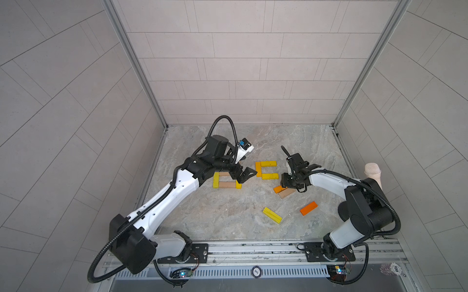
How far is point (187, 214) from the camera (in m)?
0.851
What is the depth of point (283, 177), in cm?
84.5
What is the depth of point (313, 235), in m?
0.796
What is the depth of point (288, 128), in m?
1.222
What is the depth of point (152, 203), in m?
0.438
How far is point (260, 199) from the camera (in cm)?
89.8
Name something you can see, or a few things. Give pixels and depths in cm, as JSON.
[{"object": "natural wood block", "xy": [222, 184], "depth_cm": 94.3}, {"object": "yellow block tilted center", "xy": [276, 218], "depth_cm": 81.9}]
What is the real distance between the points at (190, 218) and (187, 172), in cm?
44.2
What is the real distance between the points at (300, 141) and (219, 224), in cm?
68.8
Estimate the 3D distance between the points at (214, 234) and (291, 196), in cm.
41.3
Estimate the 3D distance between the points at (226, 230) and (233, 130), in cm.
48.2
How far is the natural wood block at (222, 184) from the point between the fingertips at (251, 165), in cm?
28.7
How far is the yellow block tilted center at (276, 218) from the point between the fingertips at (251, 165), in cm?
29.4
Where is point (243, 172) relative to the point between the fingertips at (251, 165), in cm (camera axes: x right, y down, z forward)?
-3.3, 1.3, -9.1
